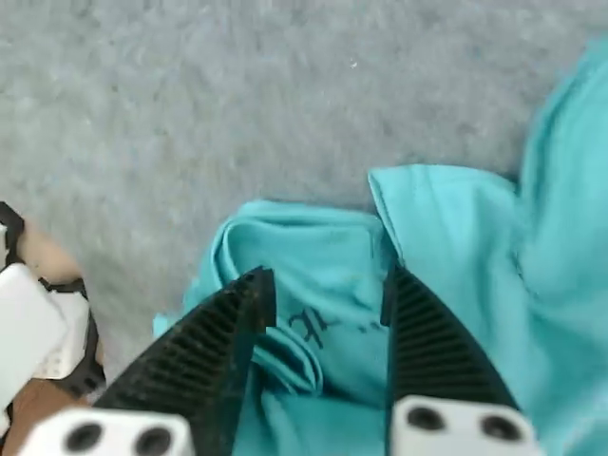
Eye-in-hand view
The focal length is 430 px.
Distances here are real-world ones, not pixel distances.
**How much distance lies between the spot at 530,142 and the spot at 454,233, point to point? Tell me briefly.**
Straight line: 3.8 cm.

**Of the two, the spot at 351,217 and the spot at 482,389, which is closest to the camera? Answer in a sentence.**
The spot at 482,389 is closer.

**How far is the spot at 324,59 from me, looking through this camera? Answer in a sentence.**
I'd estimate 14.9 cm.

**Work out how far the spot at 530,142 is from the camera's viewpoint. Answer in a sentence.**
It's roughly 14.3 cm from the lens.

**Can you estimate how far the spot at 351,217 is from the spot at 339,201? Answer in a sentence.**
It comes to 1.7 cm.

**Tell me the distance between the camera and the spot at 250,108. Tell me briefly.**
16.2 cm from the camera.

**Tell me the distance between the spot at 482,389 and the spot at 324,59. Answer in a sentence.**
I'd say 11.3 cm.

